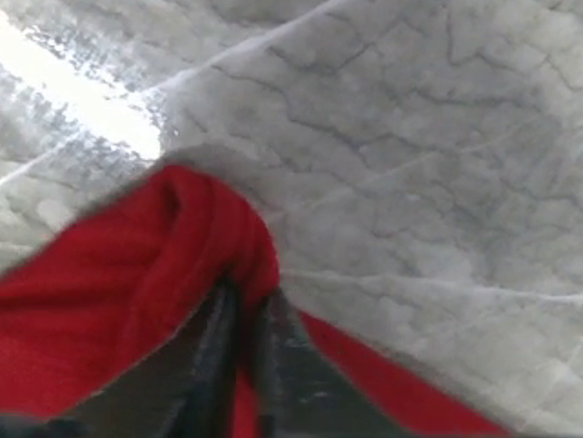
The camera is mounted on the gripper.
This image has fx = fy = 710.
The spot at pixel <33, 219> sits 144 millimeters from the camera.
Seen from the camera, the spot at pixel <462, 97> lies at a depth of 134 millimeters.
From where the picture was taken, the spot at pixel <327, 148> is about 138 millimeters away.
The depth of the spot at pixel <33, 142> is 137 millimeters.
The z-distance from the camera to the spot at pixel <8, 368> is 155 millimeters.
